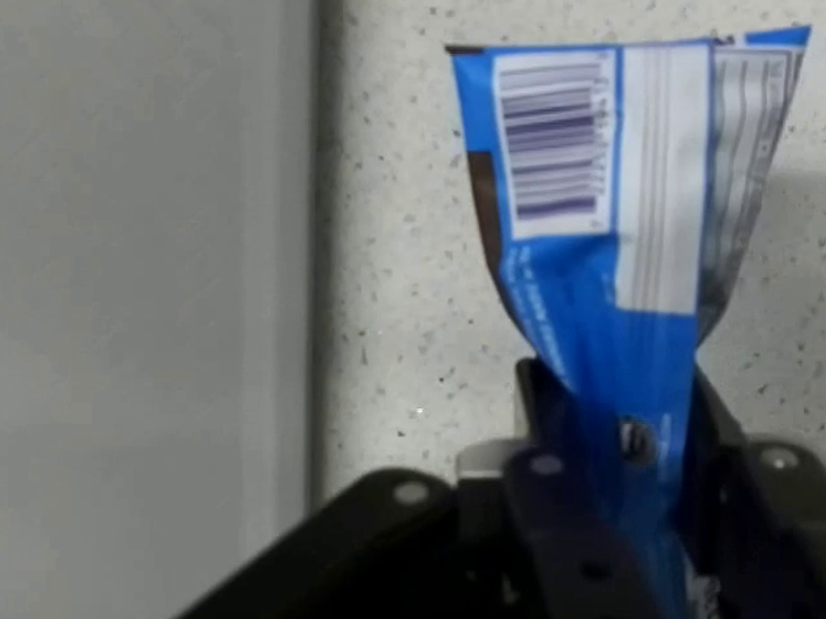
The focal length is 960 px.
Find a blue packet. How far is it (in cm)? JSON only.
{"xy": [621, 135], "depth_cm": 13.7}
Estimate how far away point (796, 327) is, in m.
0.28
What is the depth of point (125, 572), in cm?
29.4
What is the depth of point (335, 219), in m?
0.26
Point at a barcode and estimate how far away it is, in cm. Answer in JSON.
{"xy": [551, 83], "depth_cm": 13.9}
